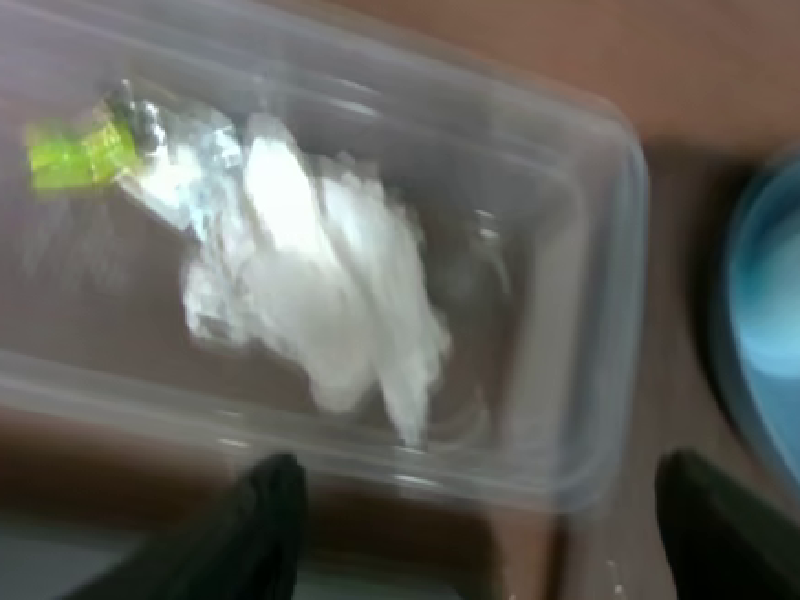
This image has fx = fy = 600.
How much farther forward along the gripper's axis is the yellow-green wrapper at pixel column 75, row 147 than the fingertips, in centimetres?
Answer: roughly 14.8 centimeters
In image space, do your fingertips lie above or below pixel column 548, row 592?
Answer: above
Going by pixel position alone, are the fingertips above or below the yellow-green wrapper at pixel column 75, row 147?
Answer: below
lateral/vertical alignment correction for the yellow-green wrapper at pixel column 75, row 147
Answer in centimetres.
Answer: left 15.0 centimeters and up 1.7 centimeters
